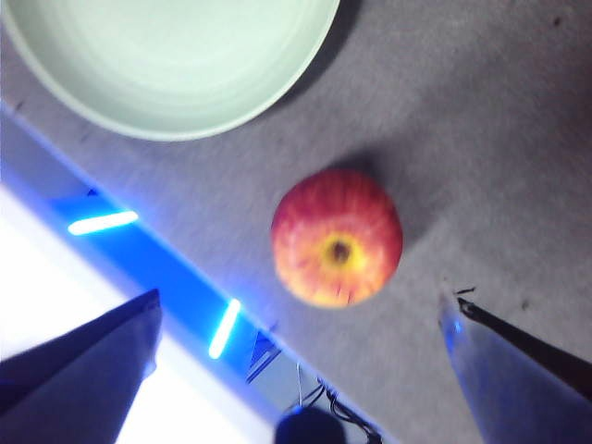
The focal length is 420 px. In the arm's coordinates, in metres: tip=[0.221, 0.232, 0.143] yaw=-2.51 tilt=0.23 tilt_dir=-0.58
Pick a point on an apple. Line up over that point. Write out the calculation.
Apple: at (338, 236)
Where the gripper would land: (314, 249)
Error right in the image ≈ 0.012 m
Error up in the image ≈ 0.008 m
Image right, in the arm's axes = (cos(yaw), sin(yaw)) = (cos(-2.51), sin(-2.51)) = (-0.807, -0.590)
Image up, in the arm's axes = (-sin(yaw), cos(yaw)) = (0.590, -0.807)
Move = error right × image right + error up × image up = 0.012 × (-0.807, -0.590) + 0.008 × (0.590, -0.807) = (-0.005, -0.014) m
New position = tip + move = (0.221, 0.232) + (-0.005, -0.014) = (0.216, 0.218) m
Distance to move = √((-0.005)² + (-0.014)²) = 0.015 m
Lined up before the move (within 0.02 m)? 0.015 < 0.02, so yes
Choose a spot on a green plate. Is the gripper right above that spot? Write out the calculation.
Green plate: at (177, 65)
Where the gripper would land: (314, 249)
Error right in the image ≈ -0.088 m
Error up in the image ≈ 0.099 m
Image right, in the arm's axes = (cos(yaw), sin(yaw)) = (cos(-2.51), sin(-2.51)) = (-0.807, -0.590)
Image up, in the arm's axes = (-sin(yaw), cos(yaw)) = (0.590, -0.807)
Move = error right × image right + error up × image up = -0.088 × (-0.807, -0.590) + 0.099 × (0.590, -0.807) = (0.129, -0.028) m
New position = tip + move = (0.221, 0.232) + (0.129, -0.028) = (0.350, 0.204) m
Distance to move = √(0.129² + (-0.028)²) = 0.132 m
Lined up (within 0.02 m)? 0.132 ≥ 0.02, so no
